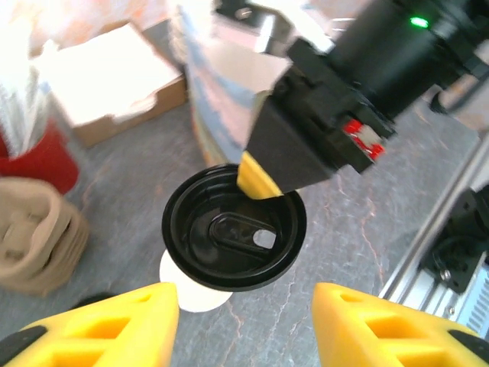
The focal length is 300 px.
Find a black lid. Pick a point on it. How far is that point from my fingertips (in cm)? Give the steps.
Where the fingertips would meet: at (244, 295), depth ≈ 9.4 cm
Black lid: at (212, 225), depth ≈ 20.6 cm
Ahead = object depth − fingertip depth = 20.6 − 9.4 = 11.2 cm
Right of the fingertips ≈ -2.0 cm
Down from the fingertips ≈ -0.7 cm
Distance = √(ahead² + right² + down²) = √(11.2² + (-2.0)² + (-0.7)²) = 11.4 cm
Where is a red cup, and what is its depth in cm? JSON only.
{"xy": [48, 162], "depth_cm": 40.8}
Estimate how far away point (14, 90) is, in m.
0.379
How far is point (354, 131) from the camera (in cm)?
13.7
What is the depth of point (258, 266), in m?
0.189
